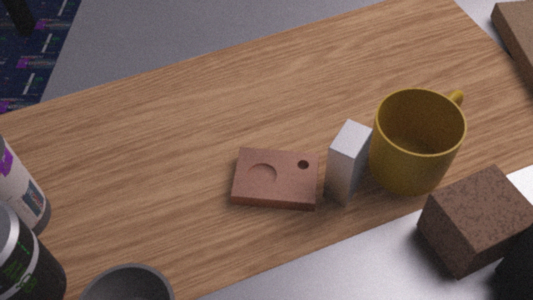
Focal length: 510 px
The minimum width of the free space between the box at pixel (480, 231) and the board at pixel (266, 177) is 3.8 inches.
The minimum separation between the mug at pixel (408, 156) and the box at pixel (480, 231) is 0.8 inches.
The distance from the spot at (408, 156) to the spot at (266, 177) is 5.5 inches.
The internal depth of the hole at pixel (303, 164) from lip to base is 0.3 inches.
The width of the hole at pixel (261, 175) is 1.2 inches.
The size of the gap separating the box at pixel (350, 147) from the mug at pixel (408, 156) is 0.4 inches.
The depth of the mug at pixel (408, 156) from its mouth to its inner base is 2.8 inches.
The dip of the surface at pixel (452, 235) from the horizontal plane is 90 degrees.
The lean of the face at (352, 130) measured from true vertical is 90 degrees.
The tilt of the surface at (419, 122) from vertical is 3 degrees.
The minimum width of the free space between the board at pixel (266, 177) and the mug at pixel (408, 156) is 2.0 inches.
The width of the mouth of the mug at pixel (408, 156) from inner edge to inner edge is 3.1 inches.
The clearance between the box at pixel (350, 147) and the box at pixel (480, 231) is 2.6 inches.
